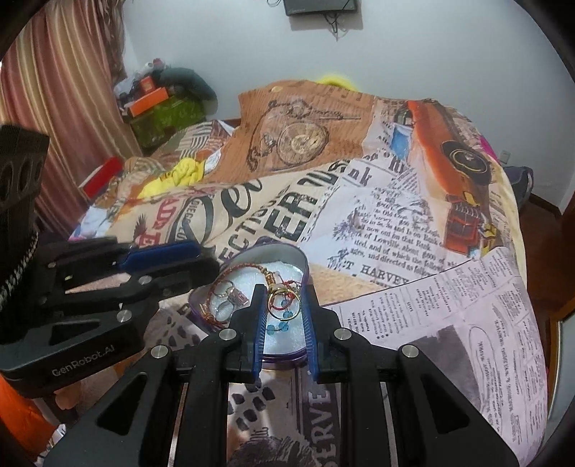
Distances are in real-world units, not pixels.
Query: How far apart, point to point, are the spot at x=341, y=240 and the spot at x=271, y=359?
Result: around 14 cm
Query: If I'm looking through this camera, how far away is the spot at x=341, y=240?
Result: around 22 cm
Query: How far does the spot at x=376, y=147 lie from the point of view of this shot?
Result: around 38 cm
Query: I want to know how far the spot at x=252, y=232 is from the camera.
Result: around 25 cm
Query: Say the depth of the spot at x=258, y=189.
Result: around 34 cm
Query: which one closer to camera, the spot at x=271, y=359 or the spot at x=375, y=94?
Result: the spot at x=271, y=359
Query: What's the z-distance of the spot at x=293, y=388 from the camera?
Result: around 13 cm
